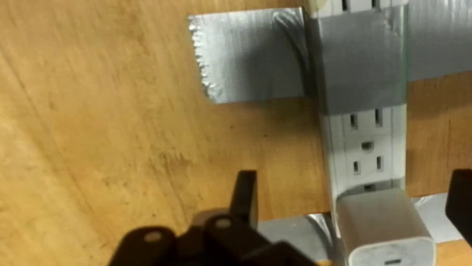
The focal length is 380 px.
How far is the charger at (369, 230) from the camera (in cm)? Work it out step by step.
Real span ≈ 4.6 cm
Opposite edges: (338, 231), (427, 229)
Span in pixels = √((427 - 338)² + (231 - 229)²) = 89 px
Distance = focal length × real span / span in pixels = 380 × 4.6 / 89 = 19.6 cm
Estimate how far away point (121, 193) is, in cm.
25.2
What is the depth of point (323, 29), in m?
0.171
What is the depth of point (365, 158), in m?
0.213
